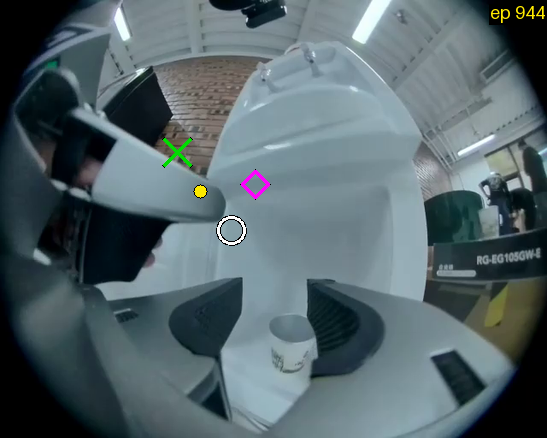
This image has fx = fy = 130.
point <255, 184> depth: 197 millimeters
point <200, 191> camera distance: 69 millimeters
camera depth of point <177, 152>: 609 millimeters
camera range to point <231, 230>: 201 millimeters
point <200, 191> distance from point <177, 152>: 829 millimeters
